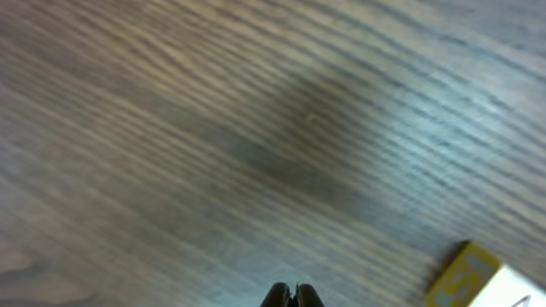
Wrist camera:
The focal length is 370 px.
the point at (328, 177) depth - 5.7 inches
Euclidean distance the point at (328, 177) to the point at (248, 106) - 1.7 inches
3D distance between the point at (105, 265) and the point at (70, 114) - 2.6 inches
range to the point at (345, 223) - 5.7 inches
depth reading for the point at (144, 17) - 6.2 inches
depth at the point at (316, 224) - 5.7 inches
the point at (144, 17) ↔ the point at (345, 223) distance - 4.6 inches
the point at (248, 106) depth (from camera) - 5.9 inches
